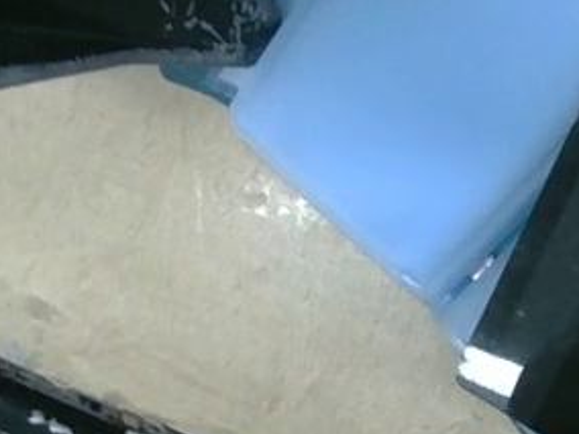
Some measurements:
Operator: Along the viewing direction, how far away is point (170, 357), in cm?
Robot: 22.4
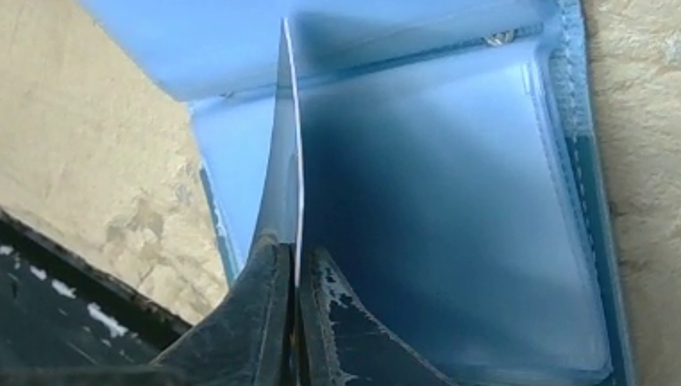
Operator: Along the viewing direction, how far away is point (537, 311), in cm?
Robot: 14.5
